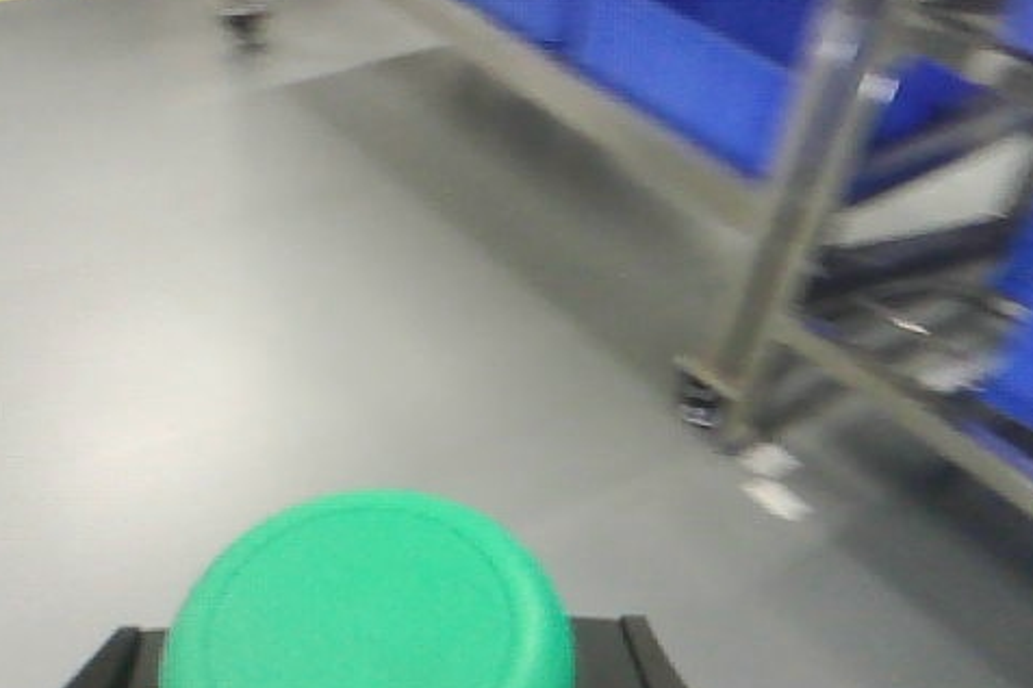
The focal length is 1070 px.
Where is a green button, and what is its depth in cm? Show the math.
Position in the image: (370, 667)
Opposite edges: (161, 679), (571, 679)
Size in pixels = 571 - 161 = 410 px
Actual size ≈ 3.8 cm
Depth = focal length · actual size / size in pixels = 1070 · 3.8 / 410 = 9.9 cm
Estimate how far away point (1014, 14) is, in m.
1.050
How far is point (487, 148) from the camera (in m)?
2.233
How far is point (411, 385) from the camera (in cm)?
169.6
